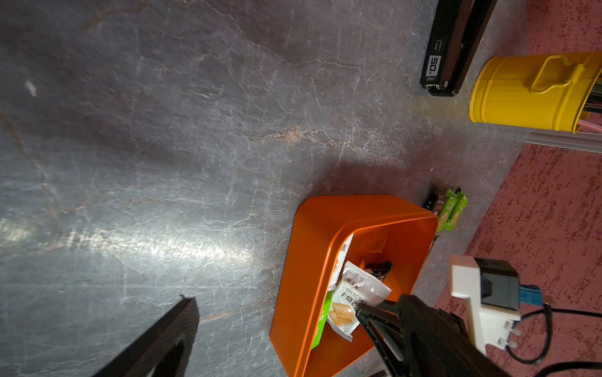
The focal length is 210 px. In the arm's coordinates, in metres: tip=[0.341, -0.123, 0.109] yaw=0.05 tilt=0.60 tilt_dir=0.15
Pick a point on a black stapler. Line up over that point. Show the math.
Black stapler: pixel (461, 21)
Where the gripper would land: (230, 212)
Error right in the image ≈ 0.243 m
Error up in the image ≈ 0.142 m
Image right, in the arm's axes = (cos(yaw), sin(yaw)) = (cos(0.05), sin(0.05)) = (0.999, 0.050)
Image up, in the arm's axes = (-sin(yaw), cos(yaw)) = (-0.050, 0.999)
Move = error right × image right + error up × image up = 0.243 × (0.999, 0.050) + 0.142 × (-0.050, 0.999) = (0.236, 0.154) m
Target = tip + move = (0.341, -0.123) + (0.236, 0.154) = (0.577, 0.031) m
Length of the move = √(0.236² + 0.154²) = 0.282 m
Lined up before the move (within 0.02 m)? 0.282 ≥ 0.02, so no
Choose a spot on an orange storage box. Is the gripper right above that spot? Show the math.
Orange storage box: pixel (383, 220)
Where the gripper would land: (230, 212)
Error right in the image ≈ 0.120 m
Error up in the image ≈ -0.020 m
Image right, in the arm's axes = (cos(yaw), sin(yaw)) = (cos(0.05), sin(0.05)) = (0.999, 0.050)
Image up, in the arm's axes = (-sin(yaw), cos(yaw)) = (-0.050, 0.999)
Move = error right × image right + error up × image up = 0.120 × (0.999, 0.050) + (-0.020) × (-0.050, 0.999) = (0.121, -0.014) m
Target = tip + move = (0.341, -0.123) + (0.121, -0.014) = (0.462, -0.137) m
Length of the move = √(0.121² + (-0.014)²) = 0.122 m
Lined up (within 0.02 m)? 0.122 ≥ 0.02, so no
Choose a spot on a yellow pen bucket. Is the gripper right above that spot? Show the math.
Yellow pen bucket: pixel (531, 92)
Where the gripper would land: (230, 212)
Error right in the image ≈ 0.374 m
Error up in the image ≈ 0.079 m
Image right, in the arm's axes = (cos(yaw), sin(yaw)) = (cos(0.05), sin(0.05)) = (0.999, 0.050)
Image up, in the arm's axes = (-sin(yaw), cos(yaw)) = (-0.050, 0.999)
Move = error right × image right + error up × image up = 0.374 × (0.999, 0.050) + 0.079 × (-0.050, 0.999) = (0.370, 0.098) m
Target = tip + move = (0.341, -0.123) + (0.370, 0.098) = (0.711, -0.025) m
Length of the move = √(0.370² + 0.098²) = 0.383 m
Lined up (within 0.02 m)? 0.383 ≥ 0.02, so no
